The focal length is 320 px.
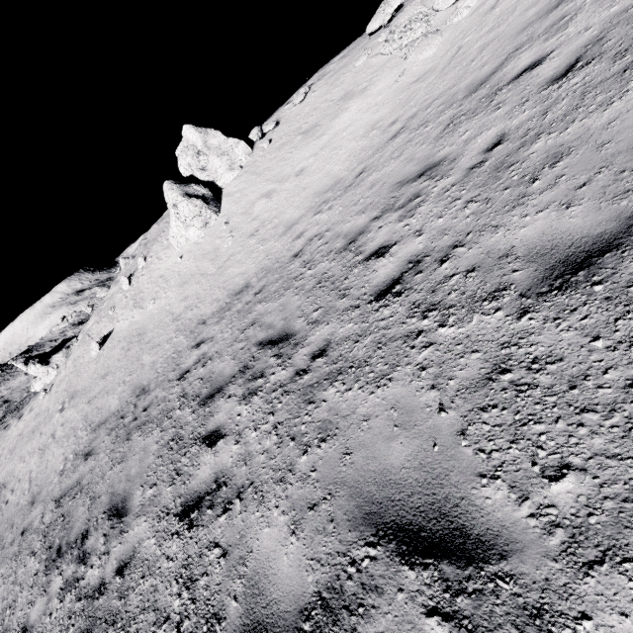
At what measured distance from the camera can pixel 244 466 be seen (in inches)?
166

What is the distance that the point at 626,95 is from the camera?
11.5ft

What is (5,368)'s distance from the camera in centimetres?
4059

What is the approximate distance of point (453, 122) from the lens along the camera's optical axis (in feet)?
20.8

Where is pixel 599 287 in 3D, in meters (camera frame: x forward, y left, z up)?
(2.47, -2.21, 0.23)

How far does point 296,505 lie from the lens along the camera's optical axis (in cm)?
319

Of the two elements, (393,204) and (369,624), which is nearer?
(369,624)

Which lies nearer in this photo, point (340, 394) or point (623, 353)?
point (623, 353)

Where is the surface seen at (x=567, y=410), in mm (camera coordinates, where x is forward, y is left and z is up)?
(2137, -1693, -638)

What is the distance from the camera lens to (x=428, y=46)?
998 centimetres

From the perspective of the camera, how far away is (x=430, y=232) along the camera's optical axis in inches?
184

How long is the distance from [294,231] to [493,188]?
620 cm

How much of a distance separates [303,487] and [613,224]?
3.75 metres

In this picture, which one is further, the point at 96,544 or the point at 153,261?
the point at 153,261

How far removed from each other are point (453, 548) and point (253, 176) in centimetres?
1505

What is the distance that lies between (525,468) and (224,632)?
9.73 feet

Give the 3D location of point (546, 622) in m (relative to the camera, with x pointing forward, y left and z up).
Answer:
(1.61, -1.17, -1.55)

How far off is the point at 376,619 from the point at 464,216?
4393mm

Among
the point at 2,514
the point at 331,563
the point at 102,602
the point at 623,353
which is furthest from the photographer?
the point at 2,514

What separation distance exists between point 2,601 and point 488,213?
10951 millimetres

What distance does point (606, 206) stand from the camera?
2.85 metres

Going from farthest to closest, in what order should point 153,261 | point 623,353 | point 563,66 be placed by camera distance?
point 153,261 → point 563,66 → point 623,353

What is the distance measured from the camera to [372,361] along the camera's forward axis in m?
3.84
